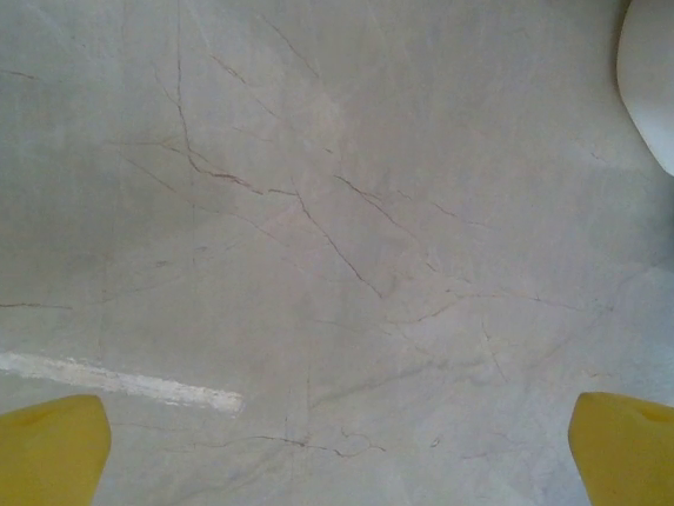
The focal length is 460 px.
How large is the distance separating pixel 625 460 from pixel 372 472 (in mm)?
160

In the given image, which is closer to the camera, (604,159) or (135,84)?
(135,84)

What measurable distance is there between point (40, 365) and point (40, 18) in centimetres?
8.5

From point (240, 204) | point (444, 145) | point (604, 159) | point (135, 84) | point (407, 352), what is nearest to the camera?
point (135, 84)

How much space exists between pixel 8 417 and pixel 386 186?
12.5cm

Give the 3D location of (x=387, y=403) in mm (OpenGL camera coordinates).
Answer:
(23, -67, -208)

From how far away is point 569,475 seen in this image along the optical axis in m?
0.373

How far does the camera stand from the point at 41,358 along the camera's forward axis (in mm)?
120

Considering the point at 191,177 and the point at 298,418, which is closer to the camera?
the point at 191,177

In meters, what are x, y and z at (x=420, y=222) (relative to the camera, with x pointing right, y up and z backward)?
(0.033, 0.012, -0.181)

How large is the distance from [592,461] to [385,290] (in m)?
0.103

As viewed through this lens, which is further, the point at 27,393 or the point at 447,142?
the point at 447,142

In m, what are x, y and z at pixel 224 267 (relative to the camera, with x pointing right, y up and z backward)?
(-0.035, -0.004, -0.141)

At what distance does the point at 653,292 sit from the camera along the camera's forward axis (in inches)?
13.47

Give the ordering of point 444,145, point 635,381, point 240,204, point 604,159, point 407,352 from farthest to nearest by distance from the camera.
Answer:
point 635,381
point 604,159
point 407,352
point 444,145
point 240,204

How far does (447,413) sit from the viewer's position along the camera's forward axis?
239 millimetres

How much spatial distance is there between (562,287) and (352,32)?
195 mm

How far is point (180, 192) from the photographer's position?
126 millimetres

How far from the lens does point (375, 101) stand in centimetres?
15.1

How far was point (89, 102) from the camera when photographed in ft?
0.351

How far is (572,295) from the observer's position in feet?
0.892

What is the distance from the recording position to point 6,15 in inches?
3.69

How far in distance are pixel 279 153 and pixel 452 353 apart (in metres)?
0.136
